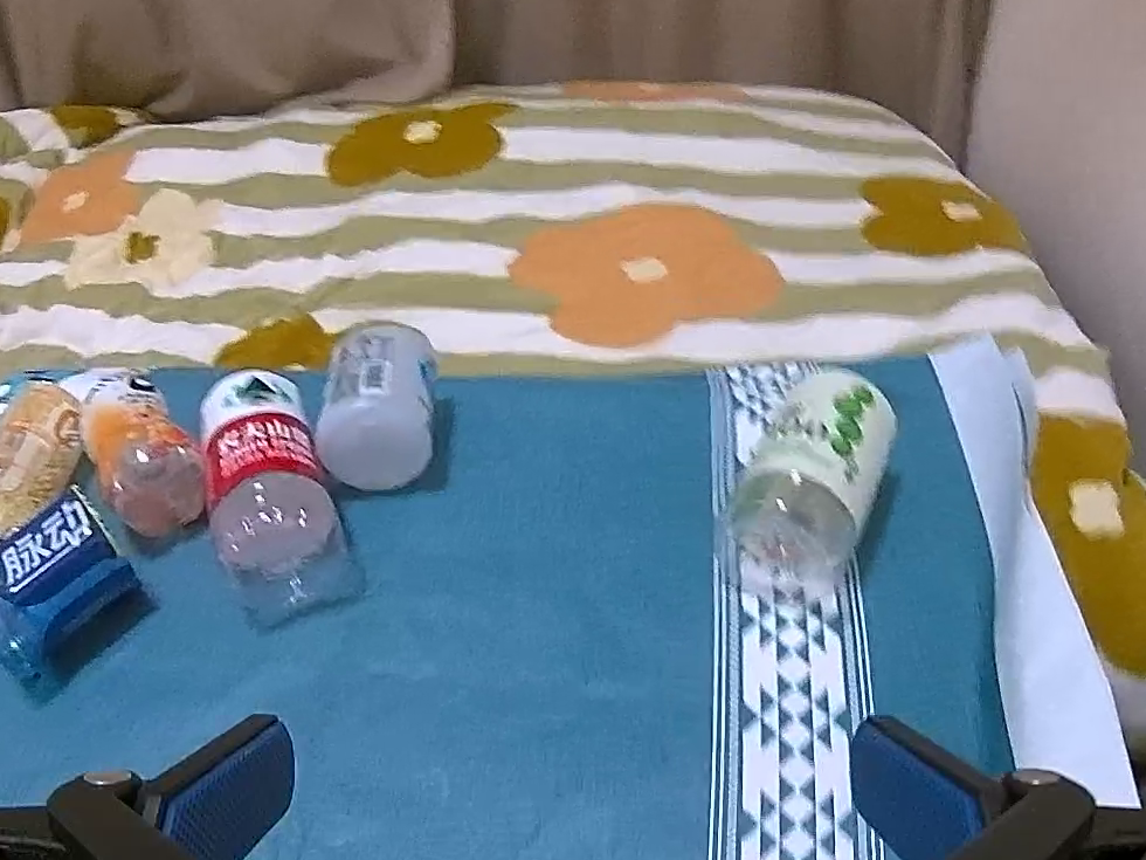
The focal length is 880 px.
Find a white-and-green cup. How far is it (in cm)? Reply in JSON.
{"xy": [810, 477], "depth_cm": 36.5}
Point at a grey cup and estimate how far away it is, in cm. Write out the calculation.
Position in the image: (384, 407)
Edges: (319, 408), (434, 408)
Size in the image = 434 - 319 = 115 px
Physical size ≈ 5.8 cm
Depth = focal length · physical size / size in the image = 880 · 5.8 / 115 = 44.4 cm
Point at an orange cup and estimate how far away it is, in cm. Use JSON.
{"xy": [138, 454], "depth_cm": 41.0}
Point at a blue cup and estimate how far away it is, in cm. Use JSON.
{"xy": [45, 583], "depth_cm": 35.7}
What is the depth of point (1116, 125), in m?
0.860
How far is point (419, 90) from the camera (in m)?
1.249
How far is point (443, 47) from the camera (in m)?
1.202
